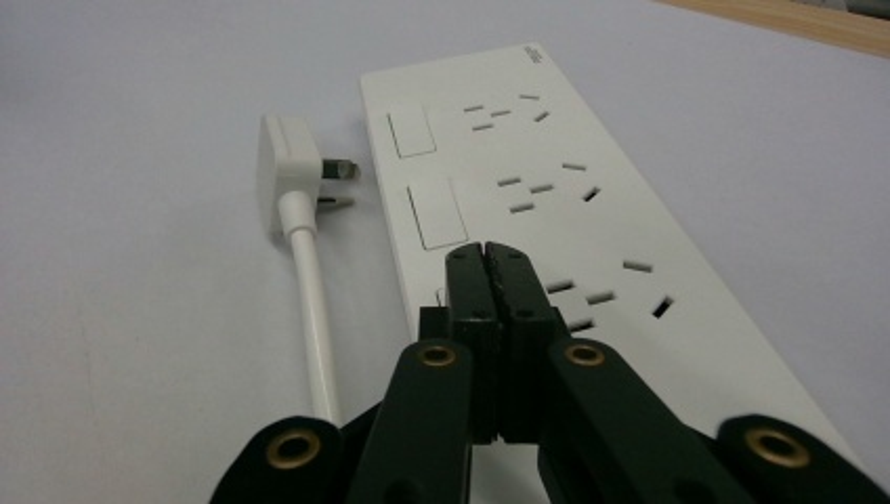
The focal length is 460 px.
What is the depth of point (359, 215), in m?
0.181
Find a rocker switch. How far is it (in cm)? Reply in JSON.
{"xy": [441, 211], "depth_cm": 14.5}
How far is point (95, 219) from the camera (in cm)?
19.1
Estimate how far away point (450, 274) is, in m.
0.091
